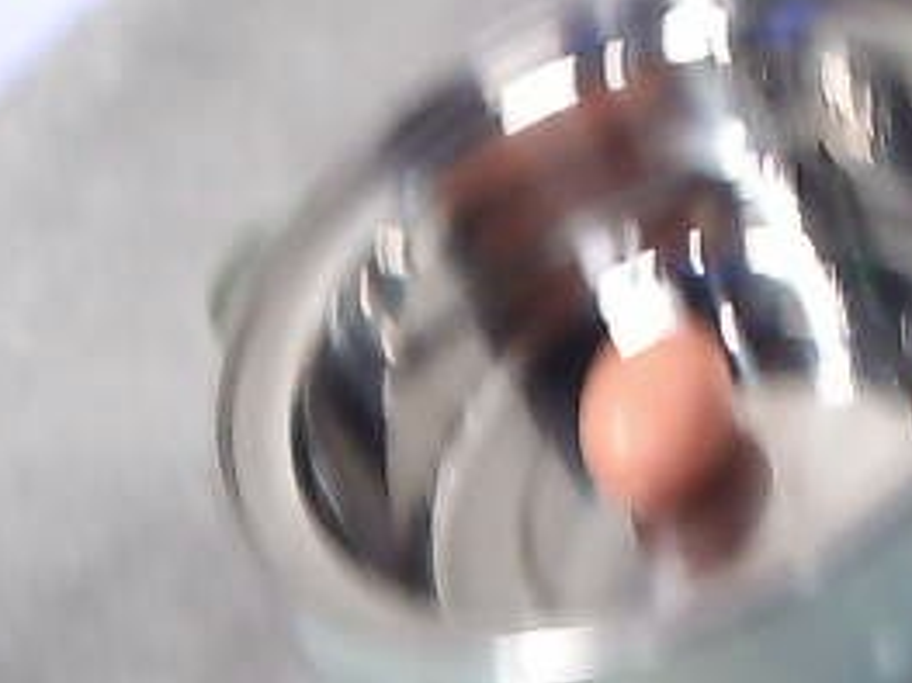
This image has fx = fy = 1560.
- How wide is the brown egg where the fingers would close on it (centimeters)?
- 4.5 cm
- Please report the distance between the lens and the brown egg. [centimeters]
- 43.9 cm
